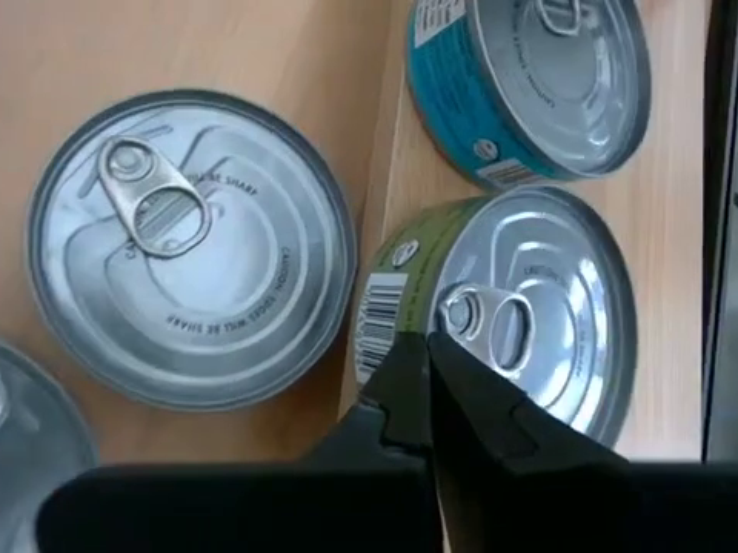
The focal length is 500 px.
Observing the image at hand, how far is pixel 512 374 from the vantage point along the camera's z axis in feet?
0.418

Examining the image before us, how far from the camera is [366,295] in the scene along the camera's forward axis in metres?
0.129

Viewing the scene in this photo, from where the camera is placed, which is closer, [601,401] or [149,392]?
[149,392]

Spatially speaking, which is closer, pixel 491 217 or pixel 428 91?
pixel 491 217

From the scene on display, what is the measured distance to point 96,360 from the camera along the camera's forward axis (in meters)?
0.116

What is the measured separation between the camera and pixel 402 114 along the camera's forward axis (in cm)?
15.8

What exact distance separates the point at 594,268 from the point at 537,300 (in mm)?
25

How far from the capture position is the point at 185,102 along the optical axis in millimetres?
136

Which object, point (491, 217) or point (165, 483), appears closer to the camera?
point (165, 483)

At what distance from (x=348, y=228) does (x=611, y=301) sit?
0.271ft

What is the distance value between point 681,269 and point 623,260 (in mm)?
124

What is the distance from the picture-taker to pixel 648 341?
0.728ft

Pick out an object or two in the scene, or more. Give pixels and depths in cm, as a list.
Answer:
- silver-lidded tin (194, 245): 13.4 cm
- teal tin (540, 62): 15.2 cm
- green-labelled tin (525, 332): 13.2 cm
- lighter shelf board (671, 231): 24.2 cm

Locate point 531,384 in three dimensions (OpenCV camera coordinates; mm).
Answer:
(43, 29, 132)

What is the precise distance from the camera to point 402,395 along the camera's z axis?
2.97 inches

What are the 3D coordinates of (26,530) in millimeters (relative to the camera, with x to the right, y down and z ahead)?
(-74, 55, 106)

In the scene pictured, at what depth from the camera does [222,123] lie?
141 millimetres

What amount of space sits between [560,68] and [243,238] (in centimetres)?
11.2
